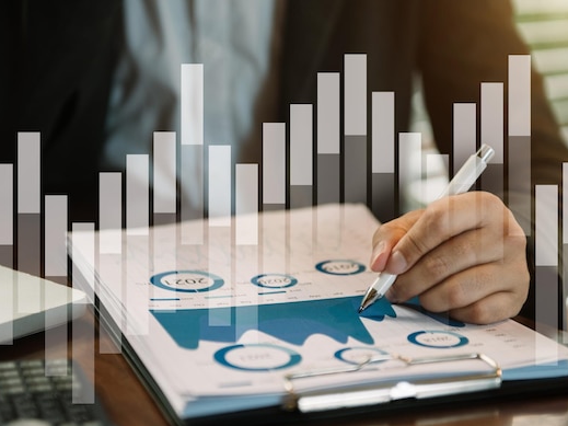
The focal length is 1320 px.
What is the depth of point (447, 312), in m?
0.80
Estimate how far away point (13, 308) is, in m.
0.76
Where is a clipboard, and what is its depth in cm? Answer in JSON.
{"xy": [358, 396], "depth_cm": 68.2}
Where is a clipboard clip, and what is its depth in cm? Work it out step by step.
Pixel: (390, 388)
Endpoints: (285, 399), (501, 372)
Apparent span = √((501 − 285)² + (399 − 372)²) = 218 px
Real span ≈ 11.3 cm
Depth = focal length × real span ÷ apparent span = 1320 × 11.3 ÷ 218 = 68.4 cm
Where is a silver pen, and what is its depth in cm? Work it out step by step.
Pixel: (452, 188)
Endpoints: (358, 311), (489, 147)
Apparent span = √((489 − 358)² + (311 − 147)²) = 210 px
Real span ≈ 13.0 cm
Depth = focal length × real span ÷ apparent span = 1320 × 13.0 ÷ 210 = 81.7 cm
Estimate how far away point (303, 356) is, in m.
0.71
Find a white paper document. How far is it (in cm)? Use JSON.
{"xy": [286, 314], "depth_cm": 77.5}
